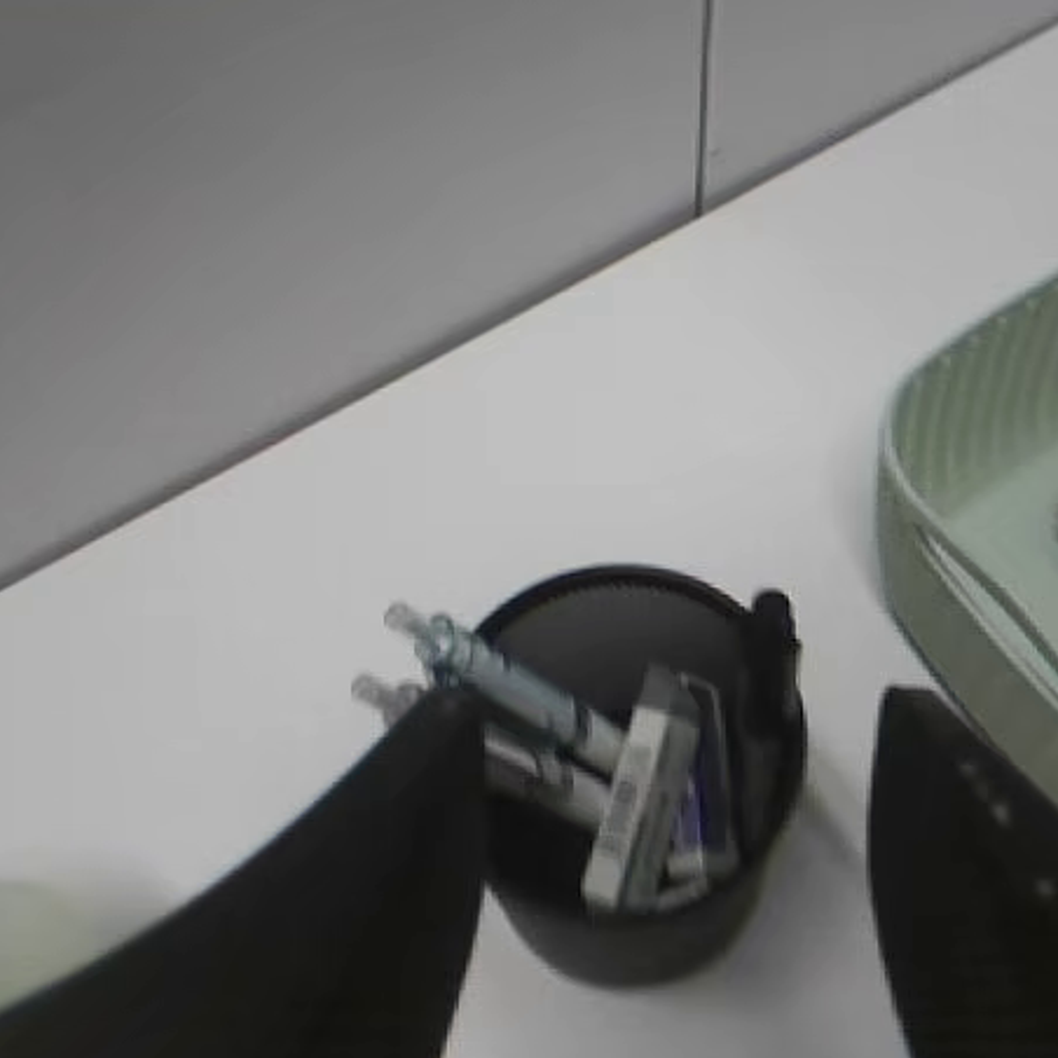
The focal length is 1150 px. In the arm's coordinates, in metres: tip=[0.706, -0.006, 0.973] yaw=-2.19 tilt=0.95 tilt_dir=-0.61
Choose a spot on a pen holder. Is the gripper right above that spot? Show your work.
Pen holder: at (623, 951)
Where the gripper would land: (671, 1053)
Offset right in the image ≈ -0.010 m
Offset up in the image ≈ 0.011 m
Image right, in the arm's axes = (cos(yaw), sin(yaw)) = (cos(-2.19), sin(-2.19)) = (-0.580, -0.814)
Image up, in the arm's axes = (-sin(yaw), cos(yaw)) = (0.814, -0.580)
Move = offset right * image right + offset up * image up = -0.010 * (-0.580, -0.814) + 0.011 * (0.814, -0.580) = (0.015, 0.002) m
New position = tip + move = (0.706, -0.006) + (0.015, 0.002) = (0.721, -0.004) m
Length of the move = sqrt(0.015^2 + 0.002^2) = 0.015 m
Lined up (within 0.02 m)? 0.015 < 0.02, so yes
